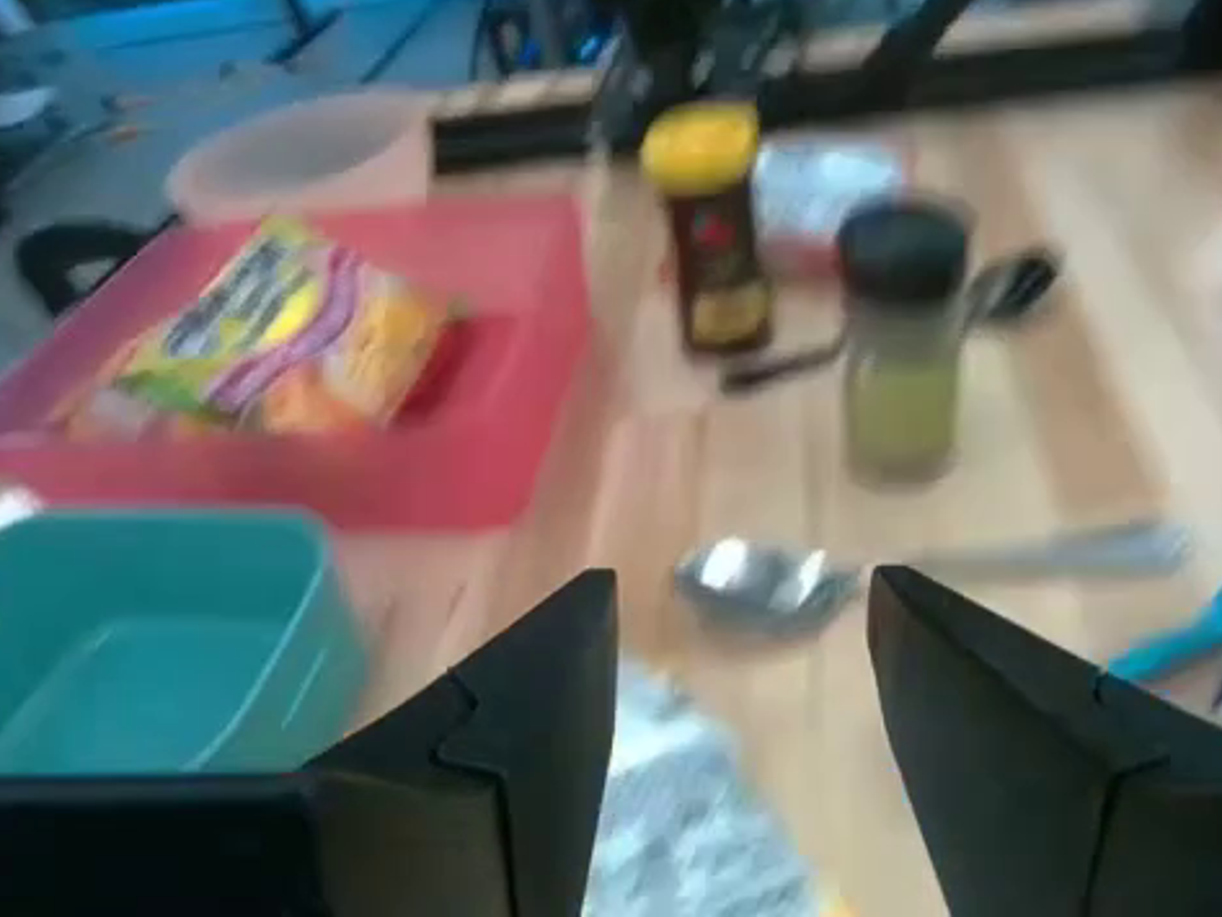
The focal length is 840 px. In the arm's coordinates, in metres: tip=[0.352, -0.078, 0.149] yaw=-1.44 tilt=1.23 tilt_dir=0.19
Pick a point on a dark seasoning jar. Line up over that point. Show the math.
Dark seasoning jar: pixel (701, 145)
Going straight down, the gripper lands: below the picture
Gap right in the picture: about -0.008 m
Gap up in the picture: about 0.277 m
Picture right, in the arm's axes = (cos(yaw), sin(yaw)) = (cos(-1.44), sin(-1.44)) = (0.130, -0.991)
Picture up, in the arm's axes = (-sin(yaw), cos(yaw)) = (0.991, 0.130)
Move = gap right * picture right + gap up * picture up = -0.008 * (0.130, -0.991) + 0.277 * (0.991, 0.130) = (0.273, 0.044) m
New position = tip + move = (0.352, -0.078) + (0.273, 0.044) = (0.625, -0.034) m
Length of the move = sqrt(0.273^2 + 0.044^2) = 0.277 m
Lined up before the move (within 0.02 m)? 0.277 >= 0.02, so no
